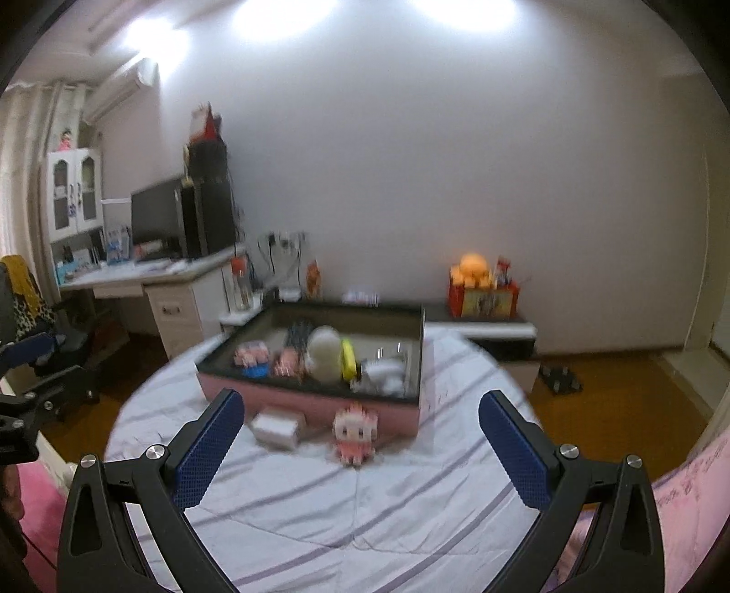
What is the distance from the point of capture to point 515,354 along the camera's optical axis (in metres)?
1.116

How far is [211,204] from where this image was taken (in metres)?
1.116

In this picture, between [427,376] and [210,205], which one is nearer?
[427,376]

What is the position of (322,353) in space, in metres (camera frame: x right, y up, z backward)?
(-0.044, -0.049, -0.337)

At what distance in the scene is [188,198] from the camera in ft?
3.349

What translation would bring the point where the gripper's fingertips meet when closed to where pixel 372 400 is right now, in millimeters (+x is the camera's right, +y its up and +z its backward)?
(11, -49, -135)

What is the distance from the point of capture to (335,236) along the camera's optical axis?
1370mm

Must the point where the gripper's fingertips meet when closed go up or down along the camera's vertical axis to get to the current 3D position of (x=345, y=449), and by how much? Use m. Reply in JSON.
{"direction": "down", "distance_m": 0.094}

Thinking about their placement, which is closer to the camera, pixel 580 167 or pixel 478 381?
pixel 478 381

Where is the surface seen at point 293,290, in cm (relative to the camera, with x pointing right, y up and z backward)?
(-35.9, 12.0, -149.6)

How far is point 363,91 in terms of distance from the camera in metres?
1.054

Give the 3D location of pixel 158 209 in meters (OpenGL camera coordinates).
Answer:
(-1.147, 0.587, -1.228)

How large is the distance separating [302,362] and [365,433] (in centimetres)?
14.4

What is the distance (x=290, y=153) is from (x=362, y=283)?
2.529 feet

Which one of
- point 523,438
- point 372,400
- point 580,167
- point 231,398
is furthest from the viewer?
point 580,167

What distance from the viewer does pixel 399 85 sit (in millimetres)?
1022

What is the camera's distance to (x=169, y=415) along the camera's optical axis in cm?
28.6

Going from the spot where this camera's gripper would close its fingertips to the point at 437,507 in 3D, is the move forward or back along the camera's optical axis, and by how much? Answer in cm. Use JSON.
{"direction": "forward", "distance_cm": 6.1}

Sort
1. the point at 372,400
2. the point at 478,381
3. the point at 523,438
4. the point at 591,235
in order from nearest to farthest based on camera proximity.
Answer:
the point at 523,438 < the point at 372,400 < the point at 478,381 < the point at 591,235

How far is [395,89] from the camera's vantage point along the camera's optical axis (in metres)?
1.033

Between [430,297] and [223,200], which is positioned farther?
[430,297]

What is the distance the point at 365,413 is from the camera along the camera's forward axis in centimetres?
26.8

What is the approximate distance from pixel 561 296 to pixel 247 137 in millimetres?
1961

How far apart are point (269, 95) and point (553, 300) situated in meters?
1.935

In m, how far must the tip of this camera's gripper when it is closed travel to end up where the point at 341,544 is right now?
0.149

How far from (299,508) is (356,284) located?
1301 millimetres

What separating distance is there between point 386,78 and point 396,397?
1.434 meters
